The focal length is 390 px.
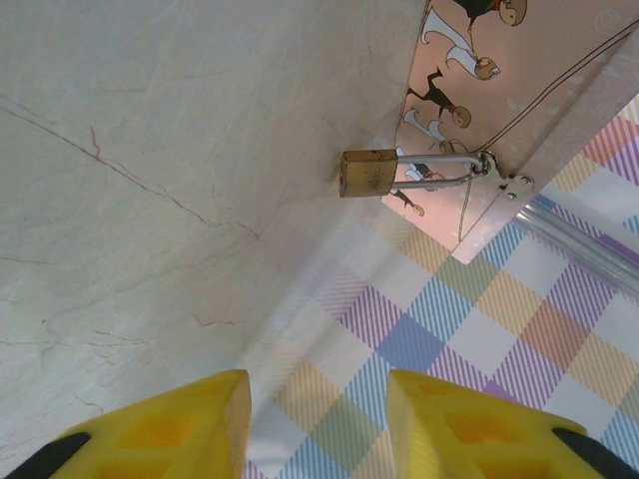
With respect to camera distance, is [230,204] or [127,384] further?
[127,384]

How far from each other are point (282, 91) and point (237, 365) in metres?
0.225

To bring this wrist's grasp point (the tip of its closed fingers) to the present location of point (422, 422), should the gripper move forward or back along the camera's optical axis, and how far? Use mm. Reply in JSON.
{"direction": "back", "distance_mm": 27}

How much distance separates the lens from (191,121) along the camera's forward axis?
98 millimetres

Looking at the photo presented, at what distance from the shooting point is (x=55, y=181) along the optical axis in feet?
0.257

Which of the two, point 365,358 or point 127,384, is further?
point 365,358

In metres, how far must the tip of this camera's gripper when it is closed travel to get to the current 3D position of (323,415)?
0.611

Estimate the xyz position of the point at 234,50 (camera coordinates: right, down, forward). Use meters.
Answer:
(-0.019, -0.046, 0.095)

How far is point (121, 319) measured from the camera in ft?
0.422

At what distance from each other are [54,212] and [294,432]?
0.644m

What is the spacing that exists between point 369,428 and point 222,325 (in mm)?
519

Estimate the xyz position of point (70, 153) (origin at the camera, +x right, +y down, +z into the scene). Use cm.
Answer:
(-4.8, -1.7, 7.7)

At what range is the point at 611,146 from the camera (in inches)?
21.21

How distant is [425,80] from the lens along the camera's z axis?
0.193 meters

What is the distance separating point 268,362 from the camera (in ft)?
1.265

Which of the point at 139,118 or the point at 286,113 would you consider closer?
the point at 139,118

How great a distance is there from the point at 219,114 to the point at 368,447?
2.128 feet

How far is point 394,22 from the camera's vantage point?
0.151 m

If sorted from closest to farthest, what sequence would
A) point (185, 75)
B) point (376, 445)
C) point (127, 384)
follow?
point (185, 75) → point (127, 384) → point (376, 445)

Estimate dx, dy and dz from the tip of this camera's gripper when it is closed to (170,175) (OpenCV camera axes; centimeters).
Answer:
(-3.9, -5.3, 1.2)

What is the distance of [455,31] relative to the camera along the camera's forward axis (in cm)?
16.1

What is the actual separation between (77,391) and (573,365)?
0.750 metres

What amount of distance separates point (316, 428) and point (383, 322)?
0.690 feet

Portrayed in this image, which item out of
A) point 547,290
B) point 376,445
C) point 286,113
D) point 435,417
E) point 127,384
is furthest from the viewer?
point 547,290

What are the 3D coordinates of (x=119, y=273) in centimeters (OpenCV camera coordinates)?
(-5.7, 1.0, 11.3)

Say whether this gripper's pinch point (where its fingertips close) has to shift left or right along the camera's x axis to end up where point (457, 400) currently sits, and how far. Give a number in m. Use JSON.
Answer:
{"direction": "right", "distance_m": 0.026}

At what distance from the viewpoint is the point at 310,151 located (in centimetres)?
16.3
